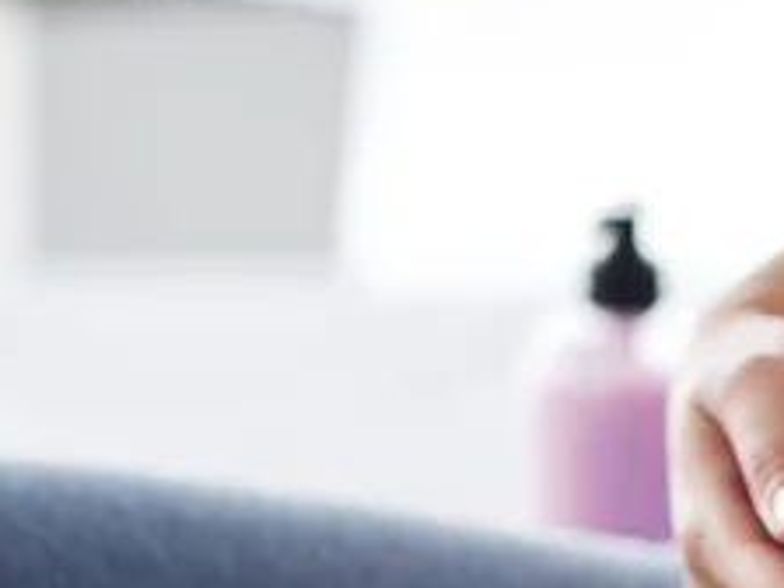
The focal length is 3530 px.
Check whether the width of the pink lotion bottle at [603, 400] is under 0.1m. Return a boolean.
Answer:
true
